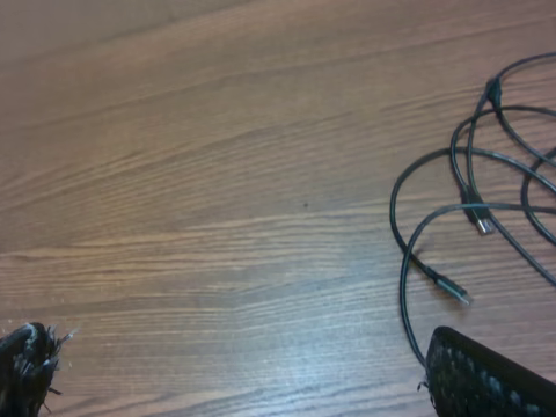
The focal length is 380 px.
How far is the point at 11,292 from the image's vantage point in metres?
0.40

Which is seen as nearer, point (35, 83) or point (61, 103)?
point (61, 103)

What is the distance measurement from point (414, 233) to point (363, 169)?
0.281 feet

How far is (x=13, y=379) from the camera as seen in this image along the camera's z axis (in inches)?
2.86

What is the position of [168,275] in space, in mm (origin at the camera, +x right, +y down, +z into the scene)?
(-114, 69, 382)

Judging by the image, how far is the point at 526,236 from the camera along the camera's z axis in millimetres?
346

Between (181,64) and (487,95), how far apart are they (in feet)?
1.29

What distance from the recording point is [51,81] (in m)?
0.57

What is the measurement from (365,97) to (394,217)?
0.16 metres

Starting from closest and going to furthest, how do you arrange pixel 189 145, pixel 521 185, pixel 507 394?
pixel 507 394 → pixel 521 185 → pixel 189 145

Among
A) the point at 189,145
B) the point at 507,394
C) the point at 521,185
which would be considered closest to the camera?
the point at 507,394

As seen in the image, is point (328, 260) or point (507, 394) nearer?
point (507, 394)

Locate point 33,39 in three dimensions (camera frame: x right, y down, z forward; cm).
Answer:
(-41.2, -28.4, 59.2)

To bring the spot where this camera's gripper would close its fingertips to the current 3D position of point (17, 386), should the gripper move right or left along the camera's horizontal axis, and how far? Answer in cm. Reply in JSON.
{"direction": "left", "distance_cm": 4.6}

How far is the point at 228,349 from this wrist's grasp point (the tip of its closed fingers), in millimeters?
264

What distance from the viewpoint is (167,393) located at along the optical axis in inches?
12.95

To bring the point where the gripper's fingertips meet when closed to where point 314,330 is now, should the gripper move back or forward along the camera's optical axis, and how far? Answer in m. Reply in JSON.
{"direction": "forward", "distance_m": 0.241}

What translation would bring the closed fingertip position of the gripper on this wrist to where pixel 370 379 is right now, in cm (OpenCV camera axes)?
(8.3, 10.5, 21.7)

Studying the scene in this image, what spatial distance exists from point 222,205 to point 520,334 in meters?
0.29

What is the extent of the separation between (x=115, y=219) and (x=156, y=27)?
34.9 centimetres

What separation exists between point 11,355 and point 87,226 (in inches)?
15.58

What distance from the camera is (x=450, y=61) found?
45.3 centimetres

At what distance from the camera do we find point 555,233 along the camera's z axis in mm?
343

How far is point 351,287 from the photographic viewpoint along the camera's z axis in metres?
0.35

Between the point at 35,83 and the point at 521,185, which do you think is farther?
the point at 35,83

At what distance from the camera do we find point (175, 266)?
38.6 centimetres

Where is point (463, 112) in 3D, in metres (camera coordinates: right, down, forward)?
(0.197, -0.102, 0.417)
